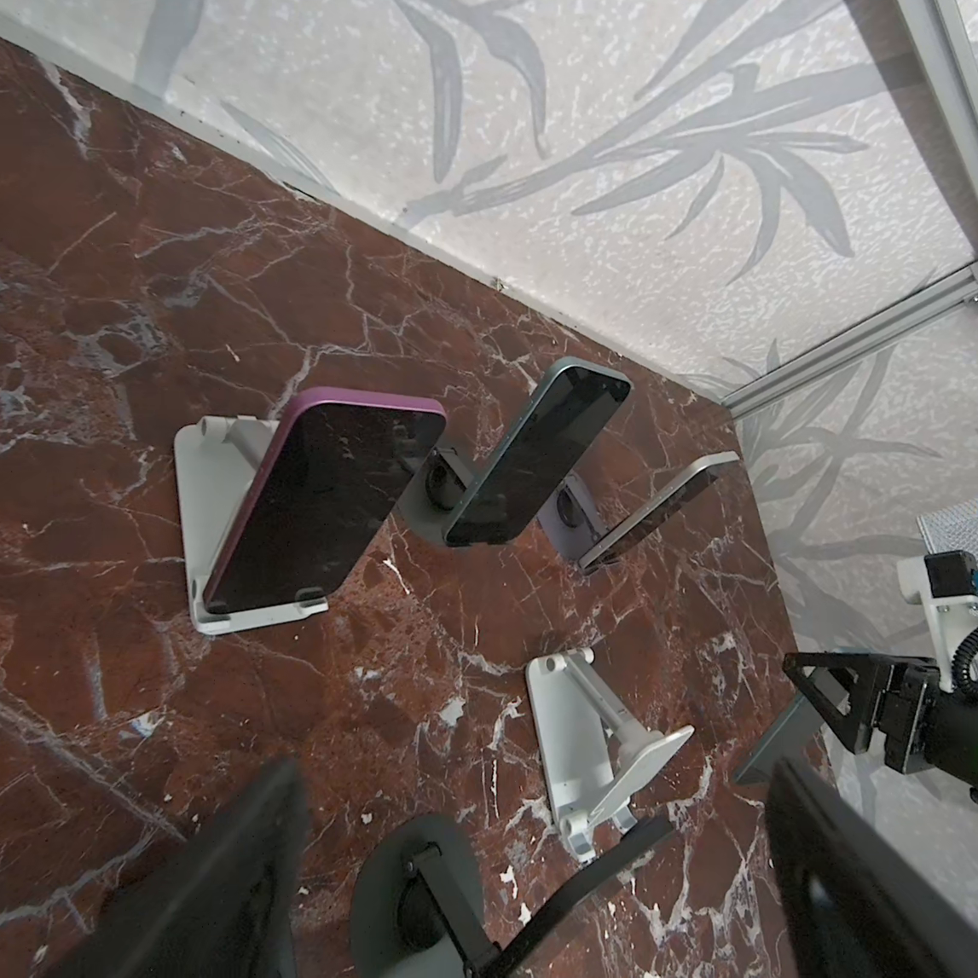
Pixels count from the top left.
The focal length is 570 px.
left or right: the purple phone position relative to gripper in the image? left
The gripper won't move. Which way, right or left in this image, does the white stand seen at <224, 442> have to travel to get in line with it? right
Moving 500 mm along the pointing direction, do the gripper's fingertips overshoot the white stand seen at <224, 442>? Yep.
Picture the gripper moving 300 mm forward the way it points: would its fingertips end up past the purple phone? Yep.
